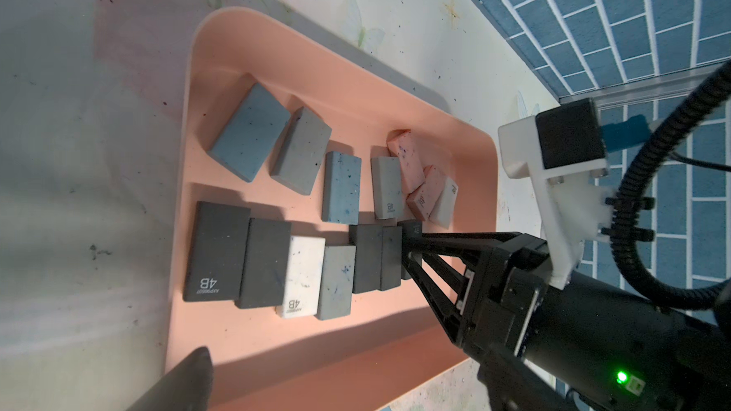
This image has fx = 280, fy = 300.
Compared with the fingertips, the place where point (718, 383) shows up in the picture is lower.
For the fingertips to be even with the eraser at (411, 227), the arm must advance 127 mm.
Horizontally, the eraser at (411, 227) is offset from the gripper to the right.
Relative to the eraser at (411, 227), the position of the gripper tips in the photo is lower.
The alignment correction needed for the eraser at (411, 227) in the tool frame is 52 mm right and 38 mm down.
